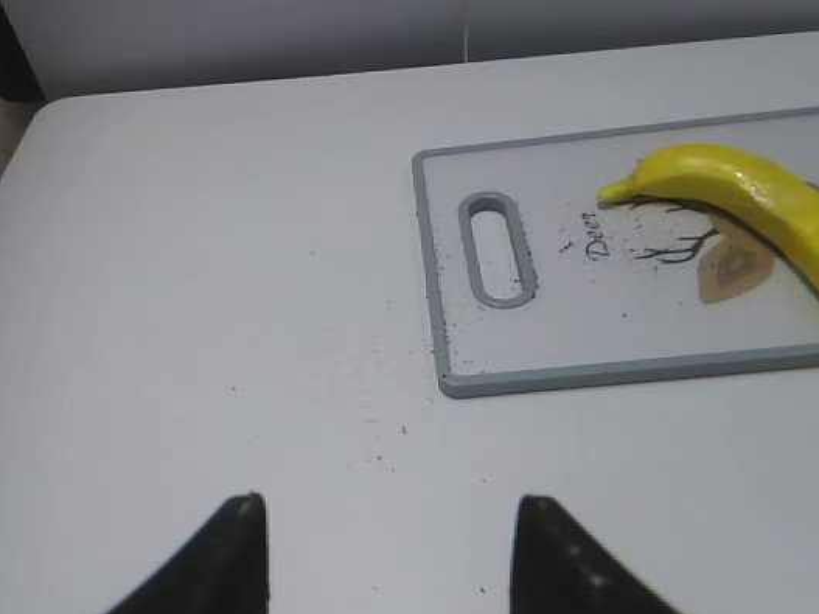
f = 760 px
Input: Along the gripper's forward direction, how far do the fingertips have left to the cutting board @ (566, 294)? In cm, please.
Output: The remaining forward travel before the fingers are even with the cutting board @ (566, 294) is 34.2 cm.
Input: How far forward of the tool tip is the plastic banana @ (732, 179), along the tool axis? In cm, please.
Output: Along where the gripper points, the separation between its tips and the plastic banana @ (732, 179) is 37.7 cm.
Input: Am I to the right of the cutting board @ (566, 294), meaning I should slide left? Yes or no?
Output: No.
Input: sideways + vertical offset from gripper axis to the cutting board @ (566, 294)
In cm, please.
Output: In the end effector's frame, pointing the fingers straight at the cutting board @ (566, 294) calls for a shift of 11.0 cm right and 5.7 cm down.
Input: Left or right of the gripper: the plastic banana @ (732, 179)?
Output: With the gripper as reference, the plastic banana @ (732, 179) sits to the right.
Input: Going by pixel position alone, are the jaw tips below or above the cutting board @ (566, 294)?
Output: In the 2D image, the jaw tips are below the cutting board @ (566, 294).
